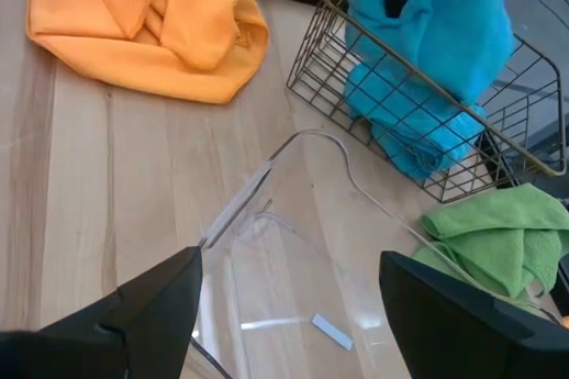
Which direction, right or left, gets the orange cloth at (178,48) over to the green towel at (505,232)? Answer in JSON.

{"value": "right"}

To steer the gripper toward the orange cloth at (178,48), which vertical direction in the image is correct? Answer in JSON.

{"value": "up"}

In the frame, which way do you look from the green towel at (505,232) to find the orange cloth at (178,48): down or up? Answer in JSON.

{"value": "up"}

Moving 0.4 meters along the pointing direction, do the gripper's fingertips overshoot the green towel at (505,232)? Answer in JSON.

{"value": true}

